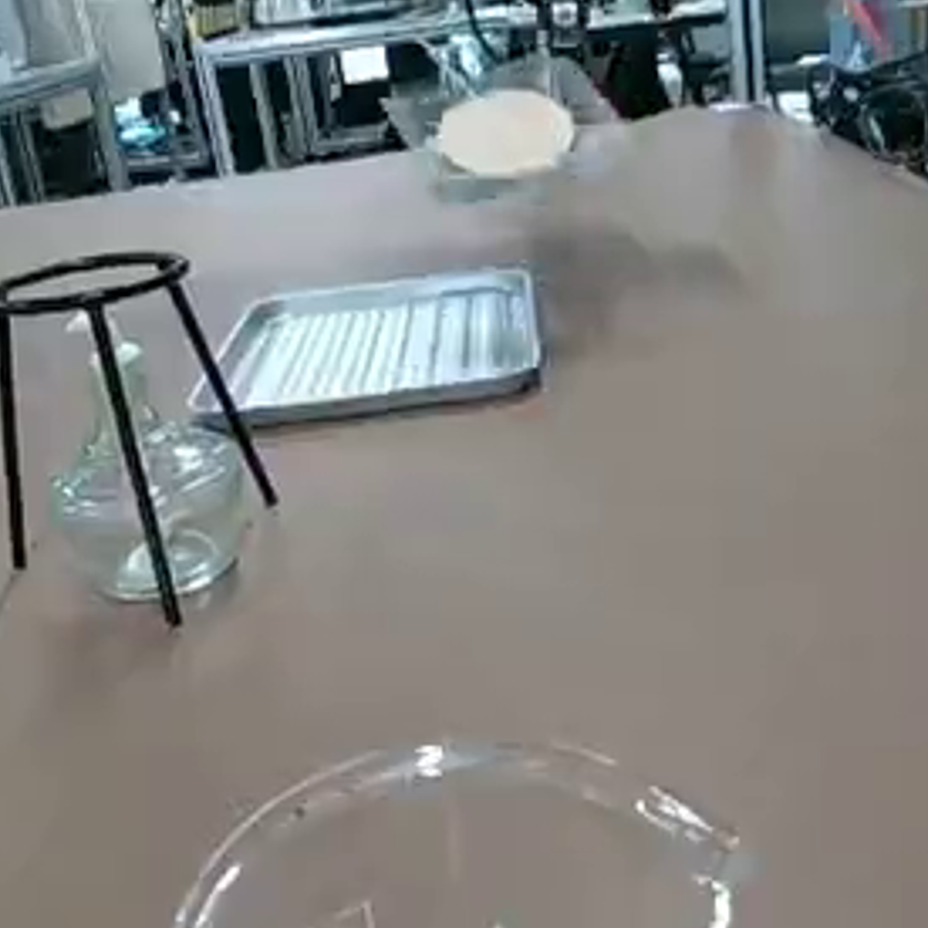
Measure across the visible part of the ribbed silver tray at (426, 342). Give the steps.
Physical size ~ 19.6 cm
Opposite edges: (221, 366), (539, 329)
Apparent size = sqrt((539 - 221)**2 + (366 - 329)**2) = 320 px
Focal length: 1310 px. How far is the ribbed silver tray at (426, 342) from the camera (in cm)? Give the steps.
Distance from the camera = focal length * physical size / apparent size = 1310 * 19.6 / 320 = 80.2 cm
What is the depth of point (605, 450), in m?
0.622
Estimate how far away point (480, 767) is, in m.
0.184
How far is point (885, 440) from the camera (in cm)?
59.5
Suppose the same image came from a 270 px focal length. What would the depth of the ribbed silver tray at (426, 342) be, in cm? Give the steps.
Distance from the camera = focal length * physical size / apparent size = 270 * 19.6 / 320 = 16.5 cm
